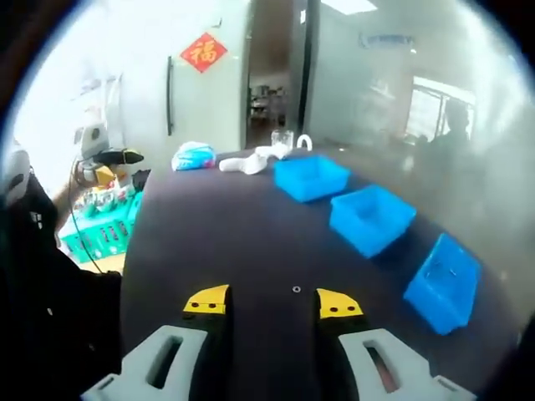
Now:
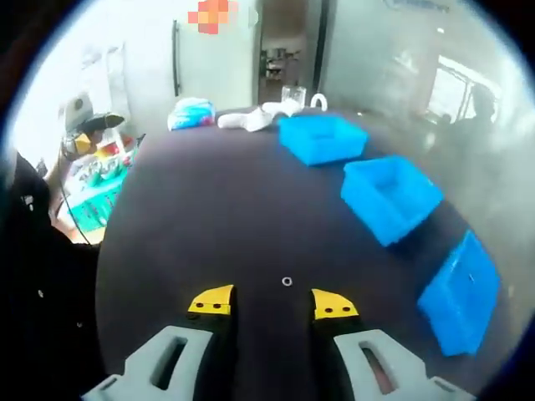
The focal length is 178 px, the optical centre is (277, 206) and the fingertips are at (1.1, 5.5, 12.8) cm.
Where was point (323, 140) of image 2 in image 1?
[311, 180]
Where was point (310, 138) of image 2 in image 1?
[301, 179]
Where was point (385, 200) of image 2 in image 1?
[367, 223]
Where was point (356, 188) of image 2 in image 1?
[342, 217]
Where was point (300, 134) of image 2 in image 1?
[292, 176]
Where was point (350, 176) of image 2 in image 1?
[336, 208]
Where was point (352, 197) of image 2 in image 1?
[339, 224]
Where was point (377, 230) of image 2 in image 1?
[361, 246]
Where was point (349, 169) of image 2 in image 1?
[335, 202]
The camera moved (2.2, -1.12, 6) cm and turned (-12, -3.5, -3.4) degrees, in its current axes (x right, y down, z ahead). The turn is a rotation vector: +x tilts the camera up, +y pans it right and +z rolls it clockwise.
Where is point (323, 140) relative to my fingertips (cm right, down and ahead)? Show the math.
Match in image 1: (311, 180)
Lens distortion: small
With the camera's turn undone = (311, 180) rotated by (12, 3.5, 3.4) degrees = (327, 142)
Disparity in x = 327 - 323 = 4 px, too small to triangulate
Depth ≈ 27.7 cm
Right of the camera ≈ 7.7 cm
Down from the camera ≈ -11.0 cm
From the fingertips = (right, down, depth) - fingertips = (7.7, -11.0, 27.7) - (1.1, 5.5, 12.8) = (6.6, -16.5, 14.9) cm
Between the fingers? no
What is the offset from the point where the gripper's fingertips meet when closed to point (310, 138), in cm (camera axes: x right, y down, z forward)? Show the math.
Match in image 1: (301, 179)
Lens distortion: small
With the camera's turn undone = (301, 179) rotated by (12, 3.5, 3.4) degrees = (317, 140)
Disparity in x = 317 - 310 = 7 px, too small to triangulate
Depth ≈ 27.5 cm
Right of the camera ≈ 5.5 cm
Down from the camera ≈ -11.2 cm
From the fingertips = (right, down, depth) - fingertips = (5.5, -11.2, 27.5) - (1.1, 5.5, 12.8) = (4.4, -16.7, 14.7) cm
Between the fingers? no
